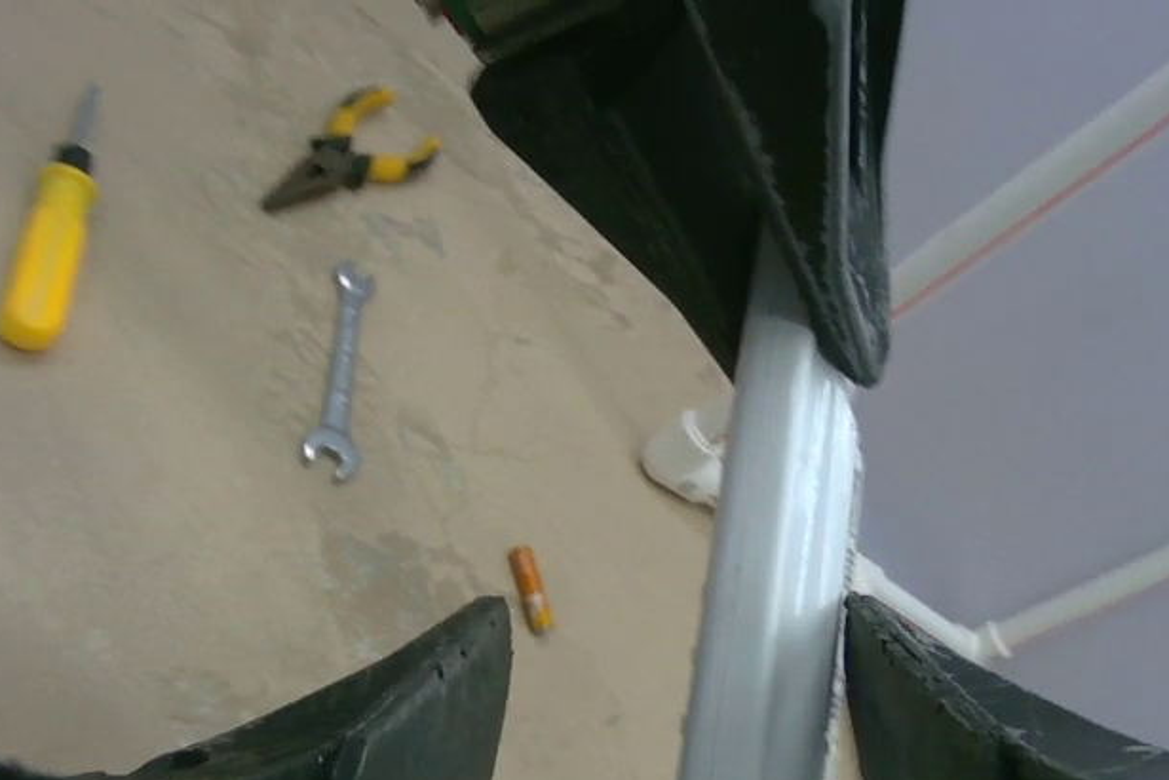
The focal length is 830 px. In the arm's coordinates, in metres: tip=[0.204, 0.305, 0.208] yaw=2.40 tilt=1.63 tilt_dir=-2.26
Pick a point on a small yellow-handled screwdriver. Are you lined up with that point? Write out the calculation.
Small yellow-handled screwdriver: pixel (35, 312)
Spot straight below the gripper: (675, 614)
Error right in the image ≈ -0.141 m
Error up in the image ≈ 0.147 m
Image right, in the arm's axes = (cos(yaw), sin(yaw)) = (cos(2.40), sin(2.40)) = (-0.737, 0.675)
Image up, in the arm's axes = (-sin(yaw), cos(yaw)) = (-0.675, -0.737)
Move = error right * image right + error up * image up = -0.141 * (-0.737, 0.675) + 0.147 * (-0.675, -0.737) = (0.005, -0.204) m
Goal = tip + move = (0.204, 0.305) + (0.005, -0.204) = (0.209, 0.101) m
Distance to move = sqrt(0.005^2 + (-0.204)^2) = 0.204 m
Lined up (within 0.02 m)? 0.204 >= 0.02, so no
